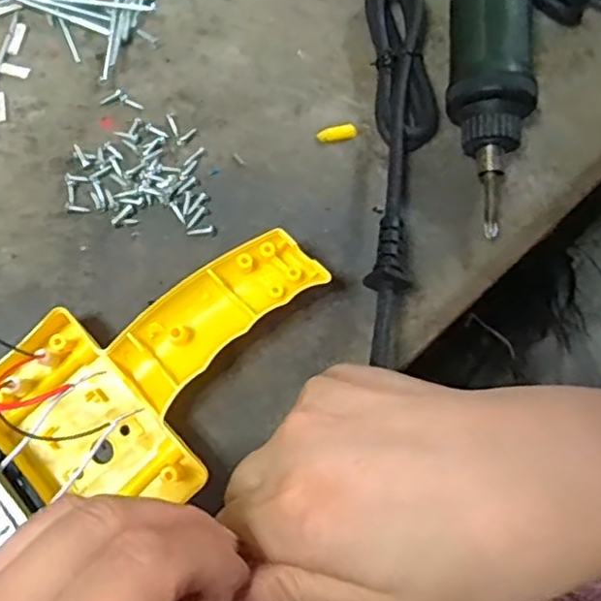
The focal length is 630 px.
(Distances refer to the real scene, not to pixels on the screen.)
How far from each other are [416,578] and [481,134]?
228 millimetres

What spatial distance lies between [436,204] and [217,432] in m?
0.17

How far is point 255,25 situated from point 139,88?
0.276 ft

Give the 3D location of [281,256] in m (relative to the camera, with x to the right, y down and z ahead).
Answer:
(-0.010, -0.021, 0.289)

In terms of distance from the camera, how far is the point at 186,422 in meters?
0.29

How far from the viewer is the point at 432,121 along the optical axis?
36.0 centimetres

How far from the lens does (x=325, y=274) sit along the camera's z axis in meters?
0.28

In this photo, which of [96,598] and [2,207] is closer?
[96,598]

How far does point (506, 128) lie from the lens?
33.6 centimetres

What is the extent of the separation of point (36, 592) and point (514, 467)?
13.0 centimetres

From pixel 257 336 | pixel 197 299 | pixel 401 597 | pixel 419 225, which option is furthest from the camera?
pixel 419 225

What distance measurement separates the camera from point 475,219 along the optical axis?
348 millimetres

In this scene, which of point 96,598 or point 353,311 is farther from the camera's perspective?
point 353,311

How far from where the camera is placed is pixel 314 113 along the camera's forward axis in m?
0.36

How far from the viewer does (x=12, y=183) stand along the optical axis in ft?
1.04

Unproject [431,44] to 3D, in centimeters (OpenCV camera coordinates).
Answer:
(7.6, -15.4, 38.3)

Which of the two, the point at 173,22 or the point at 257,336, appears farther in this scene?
the point at 173,22

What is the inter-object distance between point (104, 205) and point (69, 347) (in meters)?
0.08

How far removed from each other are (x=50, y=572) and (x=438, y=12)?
36.5 centimetres

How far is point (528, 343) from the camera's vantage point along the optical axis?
3.541ft

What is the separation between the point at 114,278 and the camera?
30.9 centimetres

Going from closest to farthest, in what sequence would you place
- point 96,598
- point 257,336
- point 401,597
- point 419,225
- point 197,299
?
point 96,598 → point 401,597 → point 197,299 → point 257,336 → point 419,225

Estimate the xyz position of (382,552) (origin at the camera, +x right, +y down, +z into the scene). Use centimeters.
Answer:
(2.0, 6.6, 18.6)
